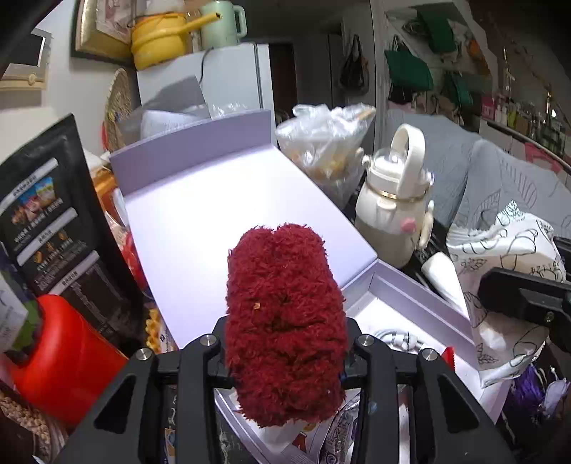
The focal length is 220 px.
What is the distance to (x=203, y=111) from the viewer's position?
0.329m

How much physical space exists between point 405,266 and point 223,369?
313 millimetres

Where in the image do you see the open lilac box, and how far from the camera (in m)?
[410,303], 0.216 m

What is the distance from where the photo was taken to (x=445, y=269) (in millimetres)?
247

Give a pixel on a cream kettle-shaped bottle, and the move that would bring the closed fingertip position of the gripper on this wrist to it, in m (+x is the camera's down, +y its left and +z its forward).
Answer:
(396, 200), offset (-0.082, -0.128, 0.093)

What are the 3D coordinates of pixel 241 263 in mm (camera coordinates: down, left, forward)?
(9, 17, 85)

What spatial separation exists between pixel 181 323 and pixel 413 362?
16.7 centimetres

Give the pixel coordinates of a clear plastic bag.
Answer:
(328, 143)

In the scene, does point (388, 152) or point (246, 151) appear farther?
point (246, 151)

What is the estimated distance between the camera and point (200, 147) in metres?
0.242

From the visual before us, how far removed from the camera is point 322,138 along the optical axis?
0.284 metres

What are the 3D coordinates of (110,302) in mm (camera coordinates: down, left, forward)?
(64, 185, 172)

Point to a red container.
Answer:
(68,357)

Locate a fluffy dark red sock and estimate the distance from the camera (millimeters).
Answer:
(284, 314), 67 millimeters

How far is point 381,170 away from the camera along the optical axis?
226mm

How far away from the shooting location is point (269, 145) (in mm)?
301

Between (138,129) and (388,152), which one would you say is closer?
(388,152)

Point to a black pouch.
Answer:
(46, 214)

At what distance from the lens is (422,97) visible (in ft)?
4.526

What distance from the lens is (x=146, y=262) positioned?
178 mm

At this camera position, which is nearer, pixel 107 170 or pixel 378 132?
pixel 107 170

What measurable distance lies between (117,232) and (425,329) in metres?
0.449

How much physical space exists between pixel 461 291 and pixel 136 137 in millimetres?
611
